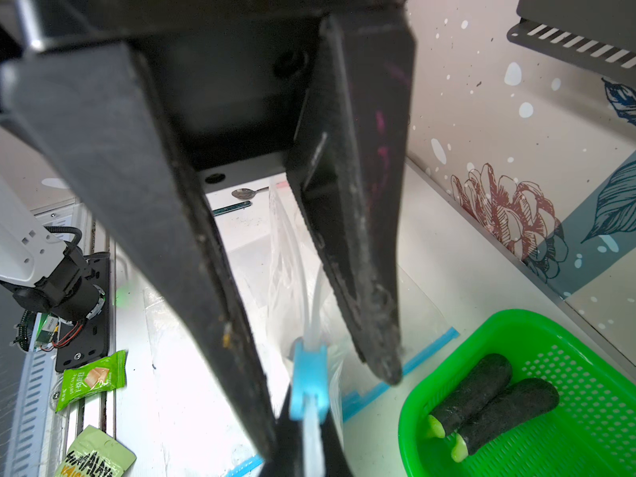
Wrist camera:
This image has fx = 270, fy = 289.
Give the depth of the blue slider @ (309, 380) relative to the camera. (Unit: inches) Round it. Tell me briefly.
I'd say 3 inches.
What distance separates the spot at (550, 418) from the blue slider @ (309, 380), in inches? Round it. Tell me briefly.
~19 inches
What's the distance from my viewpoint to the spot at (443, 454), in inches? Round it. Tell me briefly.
Around 14 inches.
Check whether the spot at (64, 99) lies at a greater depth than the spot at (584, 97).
No.
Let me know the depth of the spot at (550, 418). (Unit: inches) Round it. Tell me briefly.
It's roughly 15 inches from the lens.
